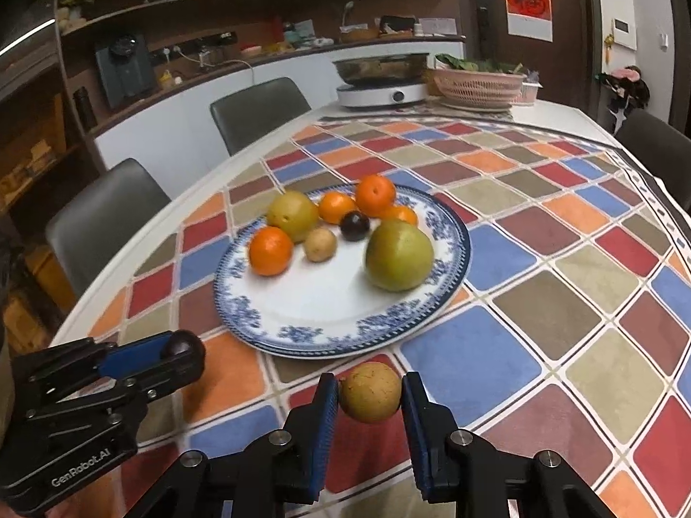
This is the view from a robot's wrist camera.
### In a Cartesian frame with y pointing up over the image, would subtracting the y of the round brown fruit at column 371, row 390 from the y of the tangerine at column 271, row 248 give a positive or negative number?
positive

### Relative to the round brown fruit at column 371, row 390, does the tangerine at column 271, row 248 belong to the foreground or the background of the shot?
the background

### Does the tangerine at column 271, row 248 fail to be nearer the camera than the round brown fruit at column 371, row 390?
yes

